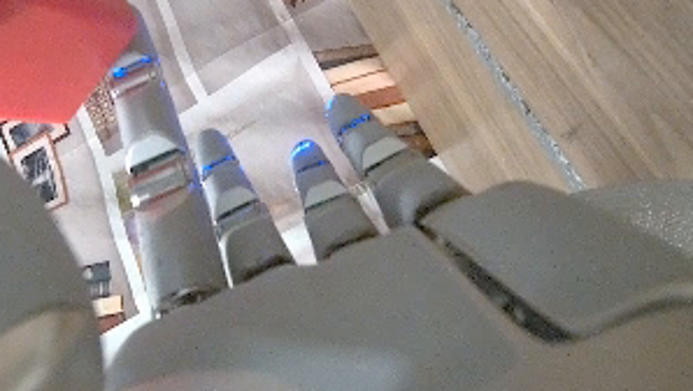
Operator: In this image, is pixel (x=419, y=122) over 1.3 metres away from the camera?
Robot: no
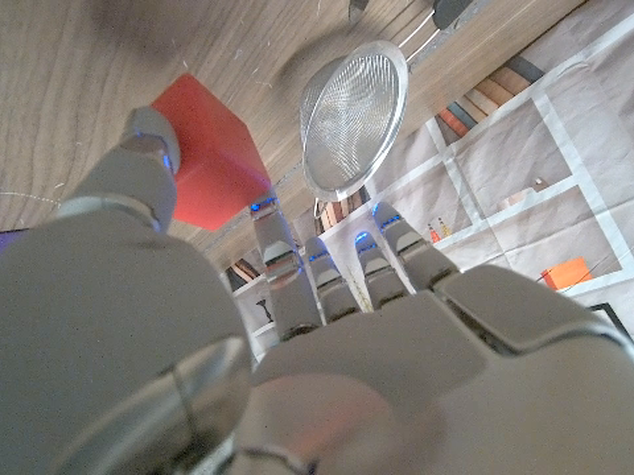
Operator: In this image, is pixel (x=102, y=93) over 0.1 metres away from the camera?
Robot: yes
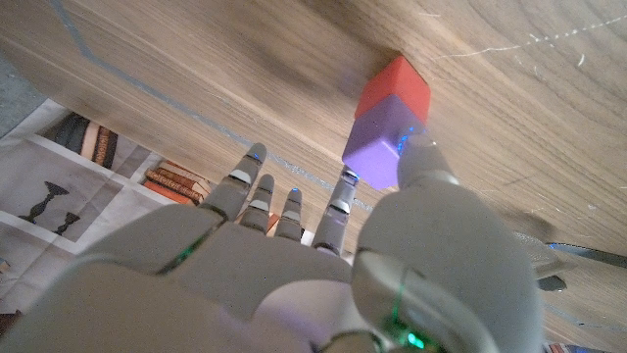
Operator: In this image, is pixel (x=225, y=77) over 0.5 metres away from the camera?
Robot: no
